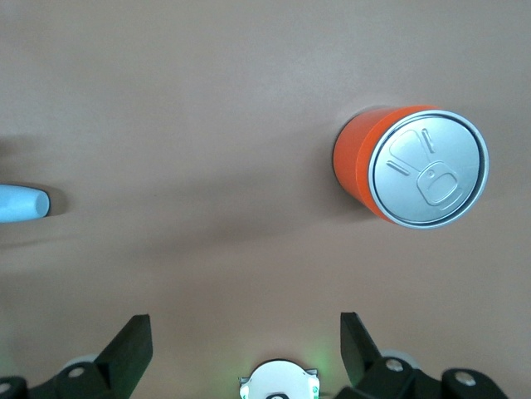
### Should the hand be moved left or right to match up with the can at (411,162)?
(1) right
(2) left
1

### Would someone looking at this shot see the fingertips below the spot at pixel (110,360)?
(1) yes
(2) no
2

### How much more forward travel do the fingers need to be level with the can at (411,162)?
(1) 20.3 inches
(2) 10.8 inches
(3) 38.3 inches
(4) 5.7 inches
2

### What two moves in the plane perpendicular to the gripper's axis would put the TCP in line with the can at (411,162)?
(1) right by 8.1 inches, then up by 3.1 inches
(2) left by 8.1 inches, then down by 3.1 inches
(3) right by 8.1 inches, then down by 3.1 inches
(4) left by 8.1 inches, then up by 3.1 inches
1

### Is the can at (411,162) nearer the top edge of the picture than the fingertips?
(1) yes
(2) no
1

